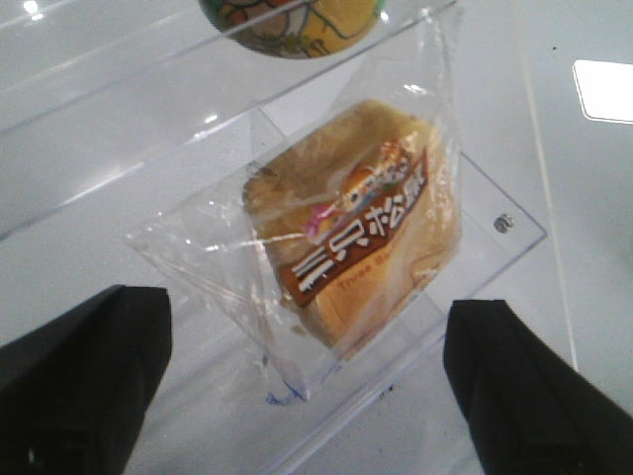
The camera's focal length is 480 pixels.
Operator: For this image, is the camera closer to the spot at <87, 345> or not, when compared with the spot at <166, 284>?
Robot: yes
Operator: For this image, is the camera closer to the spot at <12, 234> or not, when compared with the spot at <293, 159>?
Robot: no
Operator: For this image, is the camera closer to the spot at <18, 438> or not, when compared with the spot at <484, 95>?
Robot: yes
